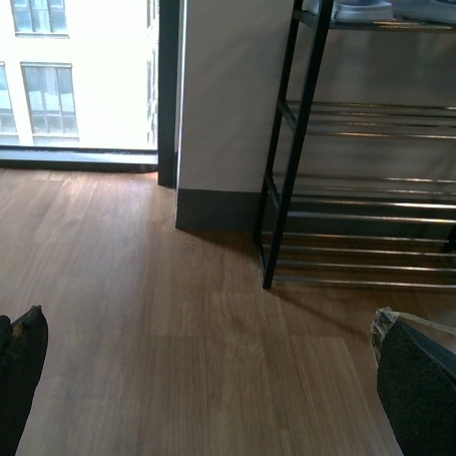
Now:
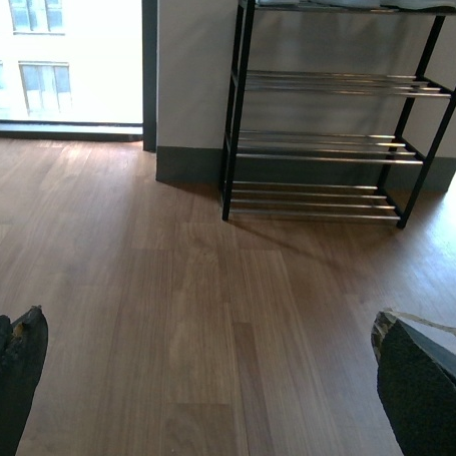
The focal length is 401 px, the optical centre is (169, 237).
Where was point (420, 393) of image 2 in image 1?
on the gripper
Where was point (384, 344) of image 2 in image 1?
on the gripper
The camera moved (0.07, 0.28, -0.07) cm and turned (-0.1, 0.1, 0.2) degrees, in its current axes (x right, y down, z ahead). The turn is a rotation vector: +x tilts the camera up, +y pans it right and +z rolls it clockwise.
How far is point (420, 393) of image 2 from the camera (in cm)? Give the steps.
Match in image 1: it moves with the camera, so can't triangulate
Depth by eye ≈ 8.0 cm
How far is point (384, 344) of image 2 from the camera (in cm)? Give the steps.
Match in image 1: it moves with the camera, so can't triangulate
Depth by eye ≈ 9.1 cm
